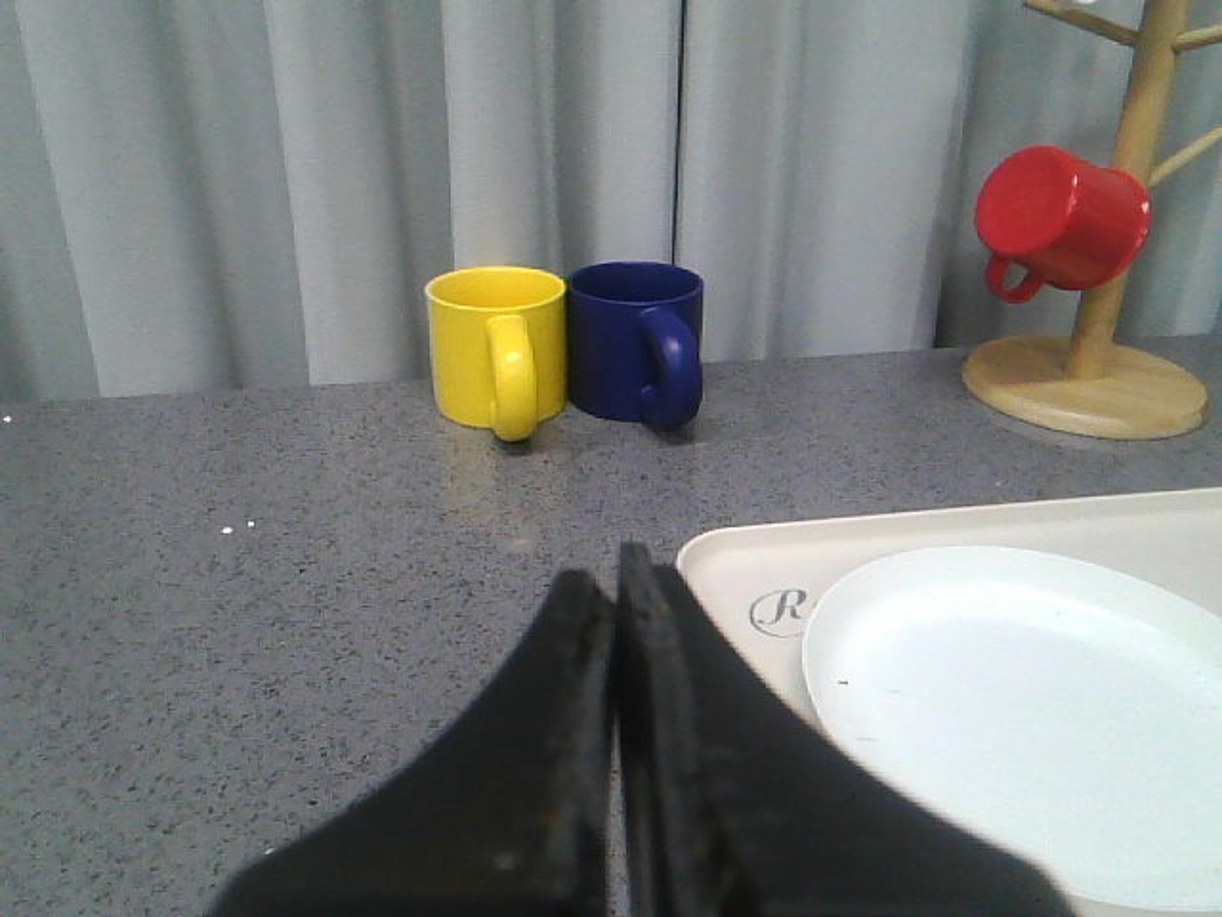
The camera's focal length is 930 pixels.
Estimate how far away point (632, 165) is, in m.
0.619
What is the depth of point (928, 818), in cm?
6.5
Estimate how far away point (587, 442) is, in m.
0.573
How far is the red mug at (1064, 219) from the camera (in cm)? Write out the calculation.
True size ~ 8.7 cm
Edge pixels: (1049, 145), (1078, 289)
Apparent size = sqrt((1078 - 1049)**2 + (289 - 145)**2) = 147 px
Depth = focal length * true size / apparent size = 930 * 8.7 / 147 = 55.0 cm
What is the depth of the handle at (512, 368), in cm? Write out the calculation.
True size ~ 7.3 cm
Edge pixels: (510, 315), (515, 439)
Apparent size = sqrt((515 - 510)**2 + (439 - 315)**2) = 124 px
Depth = focal length * true size / apparent size = 930 * 7.3 / 124 = 54.8 cm
